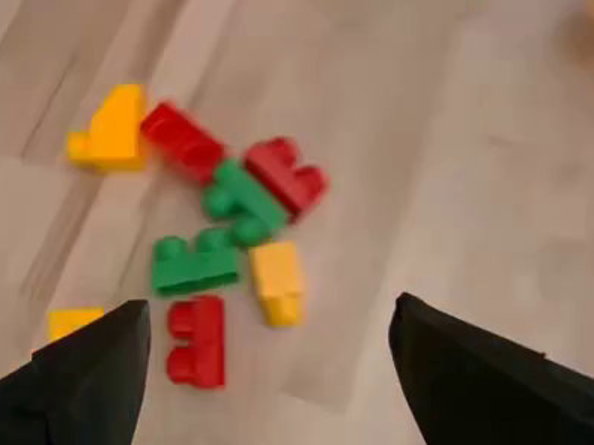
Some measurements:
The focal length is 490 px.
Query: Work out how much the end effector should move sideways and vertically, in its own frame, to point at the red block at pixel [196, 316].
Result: 3.2 cm to the left and 11.5 cm down
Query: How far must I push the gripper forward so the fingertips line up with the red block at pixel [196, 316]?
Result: About 20.1 cm
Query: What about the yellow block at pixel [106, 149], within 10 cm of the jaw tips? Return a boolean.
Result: False
